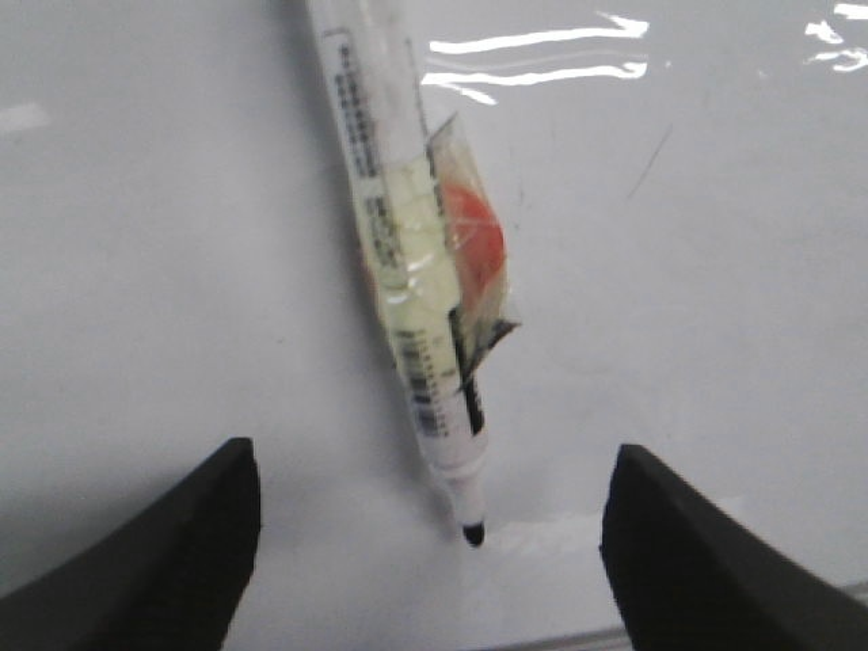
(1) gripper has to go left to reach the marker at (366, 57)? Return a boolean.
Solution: True
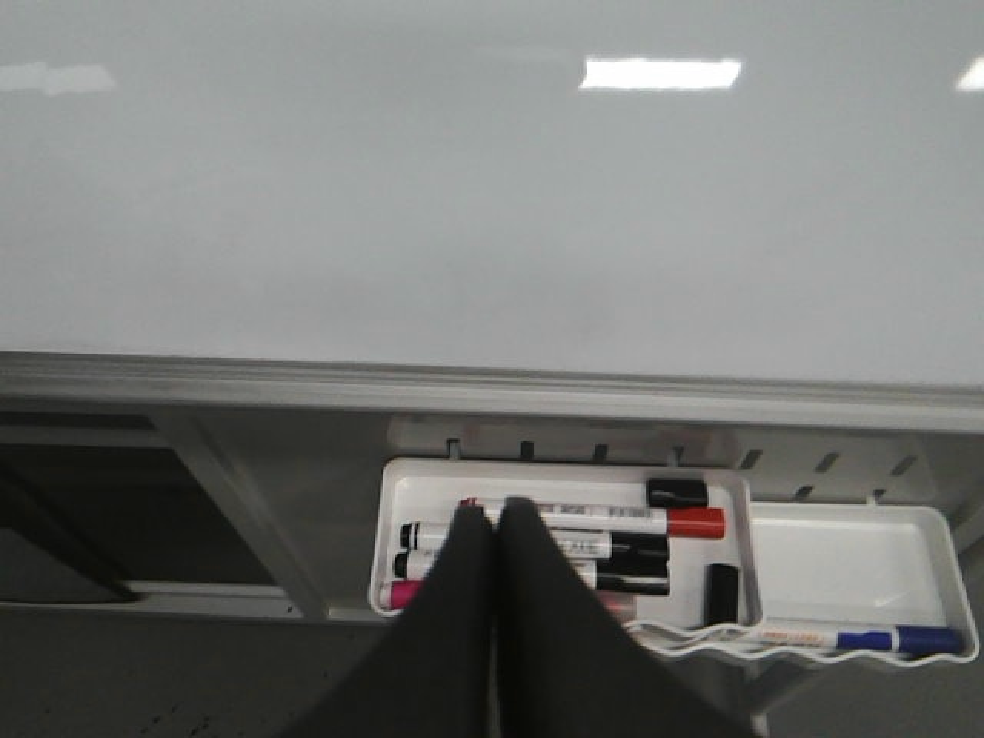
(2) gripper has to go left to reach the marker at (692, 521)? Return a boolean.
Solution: False
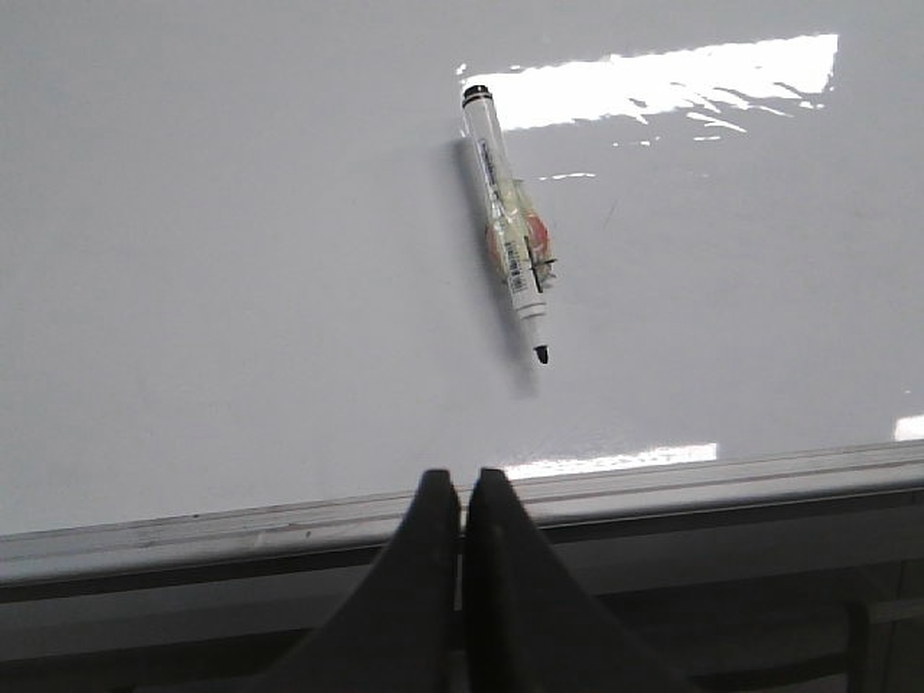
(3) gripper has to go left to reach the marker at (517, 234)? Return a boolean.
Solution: False
